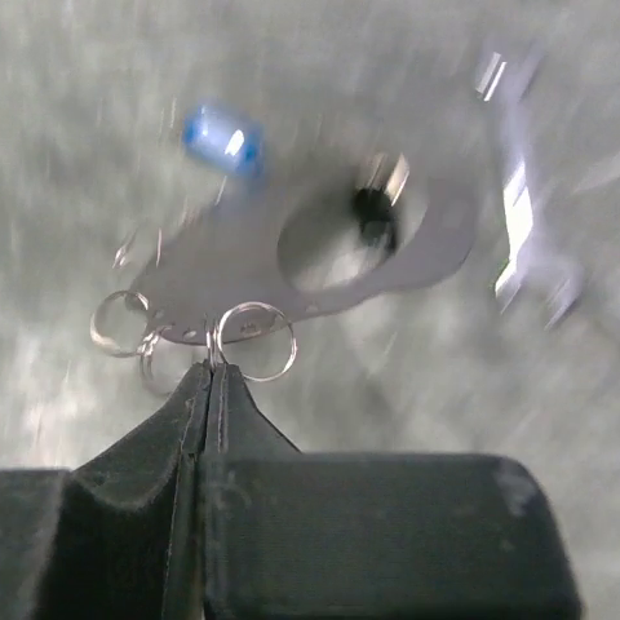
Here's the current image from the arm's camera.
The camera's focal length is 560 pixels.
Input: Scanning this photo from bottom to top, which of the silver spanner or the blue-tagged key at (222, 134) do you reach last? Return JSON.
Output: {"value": "the blue-tagged key"}
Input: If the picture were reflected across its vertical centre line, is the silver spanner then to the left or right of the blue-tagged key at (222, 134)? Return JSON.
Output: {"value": "left"}
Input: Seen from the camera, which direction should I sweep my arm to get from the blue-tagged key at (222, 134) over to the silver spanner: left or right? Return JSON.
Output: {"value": "right"}
